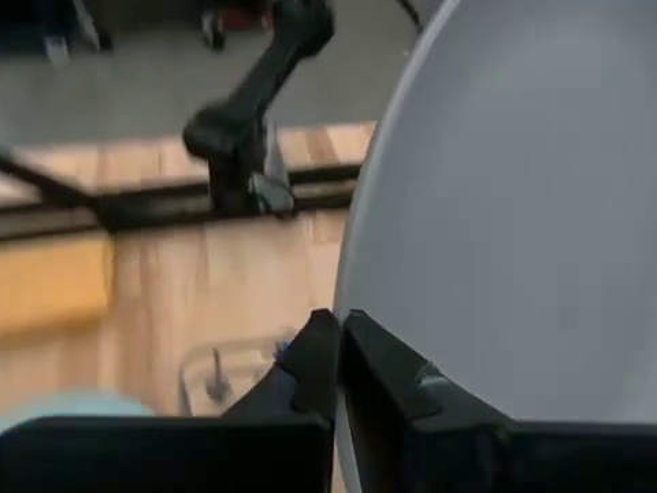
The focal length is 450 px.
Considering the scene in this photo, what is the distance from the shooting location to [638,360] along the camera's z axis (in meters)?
0.195

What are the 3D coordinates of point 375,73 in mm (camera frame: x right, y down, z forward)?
(237, -887, 2294)

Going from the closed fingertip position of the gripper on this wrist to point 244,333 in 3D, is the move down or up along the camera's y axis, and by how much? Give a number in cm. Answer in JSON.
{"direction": "down", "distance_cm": 8.2}

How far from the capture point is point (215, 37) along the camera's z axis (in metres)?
2.229

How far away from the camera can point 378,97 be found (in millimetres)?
2169

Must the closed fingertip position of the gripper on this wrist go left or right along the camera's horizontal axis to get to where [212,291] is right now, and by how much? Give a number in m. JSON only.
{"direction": "left", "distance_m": 0.146}

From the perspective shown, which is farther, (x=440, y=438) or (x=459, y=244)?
(x=459, y=244)

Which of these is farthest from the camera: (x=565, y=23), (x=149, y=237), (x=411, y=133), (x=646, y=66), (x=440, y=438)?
(x=149, y=237)

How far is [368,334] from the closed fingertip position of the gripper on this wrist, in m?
0.022

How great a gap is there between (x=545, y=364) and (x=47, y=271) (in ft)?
1.692

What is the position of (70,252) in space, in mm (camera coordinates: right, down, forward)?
(-309, 7, 508)

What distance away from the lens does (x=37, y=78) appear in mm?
1946

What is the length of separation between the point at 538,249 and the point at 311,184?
520 millimetres

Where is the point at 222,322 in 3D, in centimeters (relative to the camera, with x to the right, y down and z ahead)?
(-12.6, 9.0, 51.6)

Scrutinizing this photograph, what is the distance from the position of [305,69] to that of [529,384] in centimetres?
230.7

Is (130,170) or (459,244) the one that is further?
(130,170)

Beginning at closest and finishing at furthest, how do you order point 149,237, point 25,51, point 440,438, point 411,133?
point 440,438 → point 411,133 → point 149,237 → point 25,51

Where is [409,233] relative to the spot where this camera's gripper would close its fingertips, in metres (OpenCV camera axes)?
(0.020, -0.022, 0.017)

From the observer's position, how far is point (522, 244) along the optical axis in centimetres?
15.1

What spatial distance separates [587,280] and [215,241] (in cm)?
48.3

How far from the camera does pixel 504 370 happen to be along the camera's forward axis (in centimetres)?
15.7

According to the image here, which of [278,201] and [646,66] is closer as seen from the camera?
[646,66]

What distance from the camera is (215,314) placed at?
520 millimetres

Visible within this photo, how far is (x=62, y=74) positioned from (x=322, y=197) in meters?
1.977

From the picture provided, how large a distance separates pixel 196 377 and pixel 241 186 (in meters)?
0.246

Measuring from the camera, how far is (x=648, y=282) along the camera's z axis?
0.189 m

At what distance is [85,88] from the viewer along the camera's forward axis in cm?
194.3
